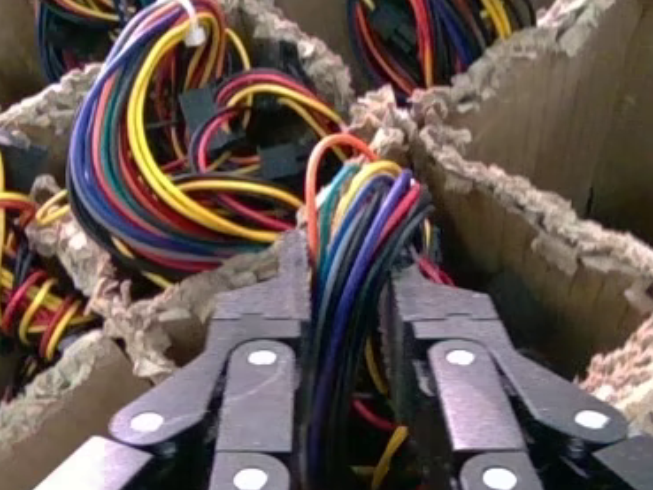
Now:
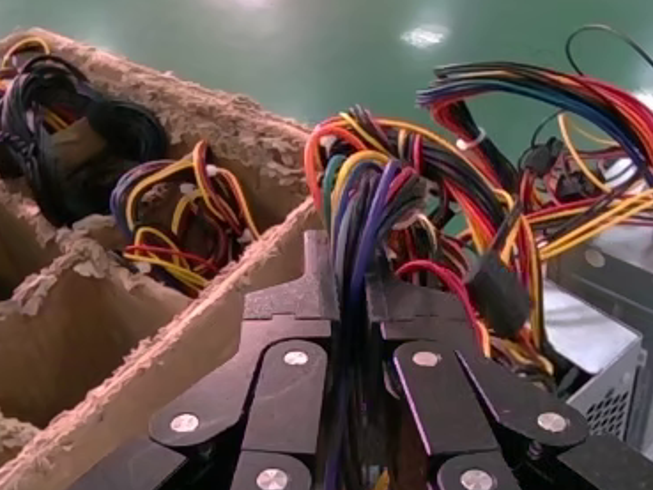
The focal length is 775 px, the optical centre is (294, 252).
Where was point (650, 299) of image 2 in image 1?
out of view
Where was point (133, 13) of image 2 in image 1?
out of view
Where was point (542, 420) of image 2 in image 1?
on the gripper
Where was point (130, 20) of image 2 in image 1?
out of view
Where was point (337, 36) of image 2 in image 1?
out of view
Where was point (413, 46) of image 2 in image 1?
out of view
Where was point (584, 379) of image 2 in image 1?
out of view
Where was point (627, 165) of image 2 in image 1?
out of view
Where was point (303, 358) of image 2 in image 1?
on the gripper
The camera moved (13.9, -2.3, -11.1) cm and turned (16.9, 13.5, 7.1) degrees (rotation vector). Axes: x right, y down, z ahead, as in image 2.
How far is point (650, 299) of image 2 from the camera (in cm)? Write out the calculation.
In image 1: out of view, so can't triangulate
Depth ≈ 33.7 cm
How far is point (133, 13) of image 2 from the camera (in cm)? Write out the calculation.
In image 1: out of view, so can't triangulate
Depth ≈ 234.4 cm
